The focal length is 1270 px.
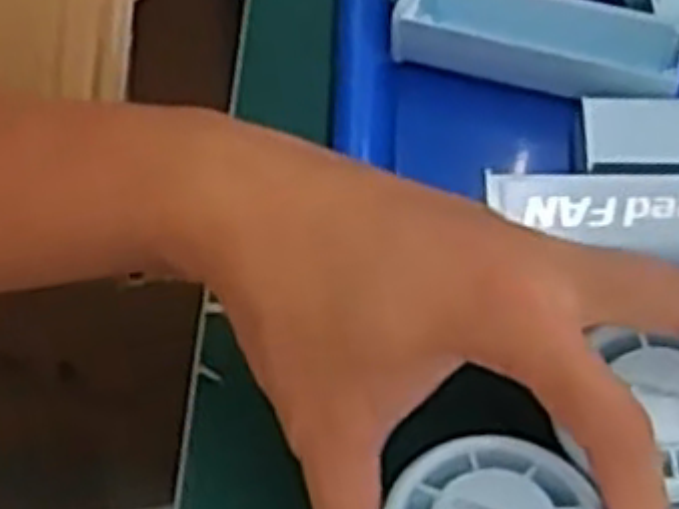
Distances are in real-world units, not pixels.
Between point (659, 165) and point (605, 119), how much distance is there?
2.7 centimetres

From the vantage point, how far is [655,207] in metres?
0.417

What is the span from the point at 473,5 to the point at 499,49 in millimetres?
21

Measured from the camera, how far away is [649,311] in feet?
1.097

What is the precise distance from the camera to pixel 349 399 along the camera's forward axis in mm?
331

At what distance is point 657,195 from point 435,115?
9.6cm

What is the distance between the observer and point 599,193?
41.9cm

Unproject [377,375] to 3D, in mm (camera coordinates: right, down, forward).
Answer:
(10, 31, 327)

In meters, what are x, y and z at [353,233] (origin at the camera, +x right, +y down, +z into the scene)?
(0.003, -0.005, 0.321)

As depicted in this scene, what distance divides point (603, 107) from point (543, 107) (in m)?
0.032

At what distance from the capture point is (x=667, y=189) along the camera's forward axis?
420mm

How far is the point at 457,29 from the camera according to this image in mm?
450

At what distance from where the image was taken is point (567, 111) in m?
0.462

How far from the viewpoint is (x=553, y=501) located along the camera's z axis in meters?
0.334

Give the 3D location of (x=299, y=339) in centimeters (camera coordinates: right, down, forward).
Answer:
(-1.0, 2.2, 32.3)

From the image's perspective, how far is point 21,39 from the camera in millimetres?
424
